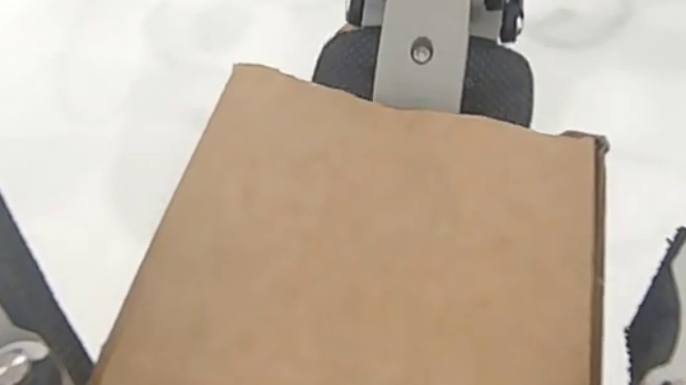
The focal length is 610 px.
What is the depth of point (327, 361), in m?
0.097
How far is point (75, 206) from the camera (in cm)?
20.5
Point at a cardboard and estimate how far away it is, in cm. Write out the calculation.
Location: (357, 332)
Edges: (140, 267), (598, 363)
Size in the image = √((598 − 140)² + (363 − 267)²) = 468 px
Real size ≈ 8.0 cm
Distance from the camera = focal length × real size ÷ size in the image = 610 × 8.0 ÷ 468 = 10.4 cm
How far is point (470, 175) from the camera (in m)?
0.120
